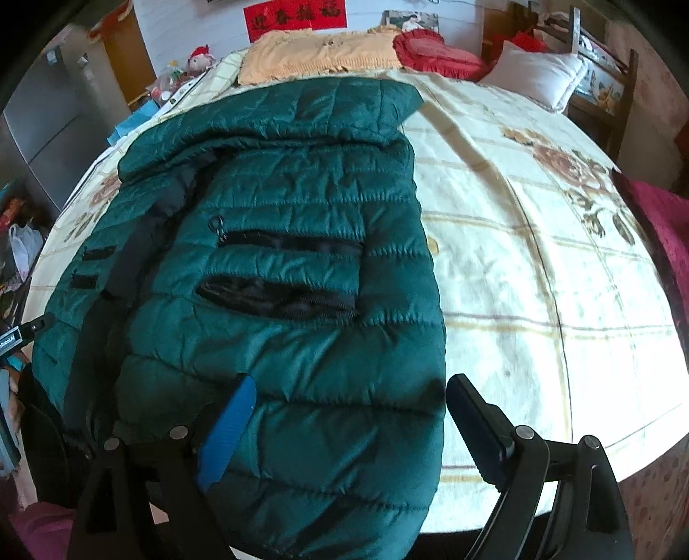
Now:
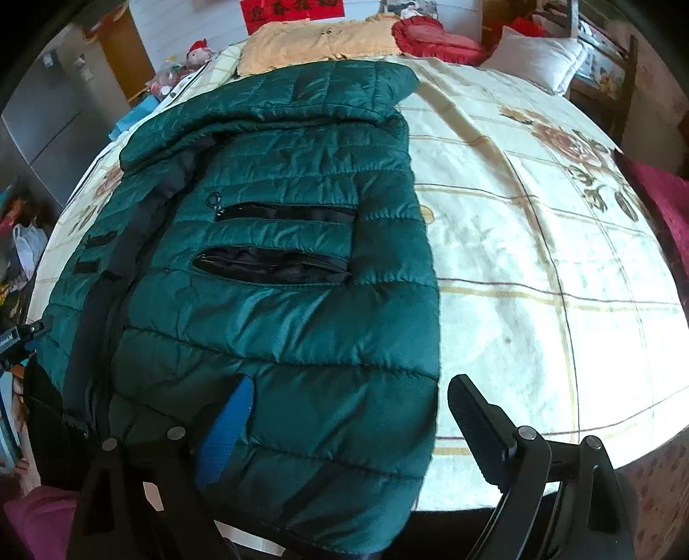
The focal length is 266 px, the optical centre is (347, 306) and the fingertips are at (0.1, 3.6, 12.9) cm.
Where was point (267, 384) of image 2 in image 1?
[278, 423]
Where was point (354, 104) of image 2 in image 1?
[360, 125]
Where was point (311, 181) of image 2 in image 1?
[317, 209]
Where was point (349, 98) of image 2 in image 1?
[355, 119]
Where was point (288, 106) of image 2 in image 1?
[292, 124]
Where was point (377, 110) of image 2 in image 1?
[383, 133]
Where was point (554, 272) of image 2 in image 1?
[553, 303]
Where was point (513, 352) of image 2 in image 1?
[513, 384]
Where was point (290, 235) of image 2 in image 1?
[296, 268]
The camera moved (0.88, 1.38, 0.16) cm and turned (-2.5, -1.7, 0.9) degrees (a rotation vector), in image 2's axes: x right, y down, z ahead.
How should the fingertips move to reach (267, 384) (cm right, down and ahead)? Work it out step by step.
In image 1: (278, 423)
Lens distortion: too large to triangulate
Depth ~ 11.1 cm
Right of the camera ~ -3.5 cm
Down from the camera ~ 3.5 cm
Offset = (right, down, depth) - fingertips = (-3.5, 3.5, 11.1) - (0.1, 3.6, 12.9) = (-3.6, -0.1, -1.8) cm
Is that point where the fingertips would close? maybe
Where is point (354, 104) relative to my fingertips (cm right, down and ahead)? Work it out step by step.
In image 1: (360, 125)
Lens distortion: significant, but it mostly cancels in the depth
Corrected for the turn = (360, 125) rotated by (2.5, 1.7, -0.9) degrees = (365, 107)
Disparity in x = 365 - 354 = 11 px
Pixels from centre = 365 - 347 = 18 px
Depth = (focal length * move right - pixels from centre * move ahead) / disparity = (266 * 0.88 - 18 * 0.16) / 11 = (234.08 - 2.88) / 11 = 231.2 / 11 = 21.0 cm
Right of the camera ~ 0.8 cm
Down from the camera ~ -20.3 cm
Offset = (right, down, depth) - fingertips = (0.8, -20.3, 21.0) - (0.1, 3.6, 12.9) = (0.7, -23.9, 8.1) cm
Is that point where the fingertips would close? no
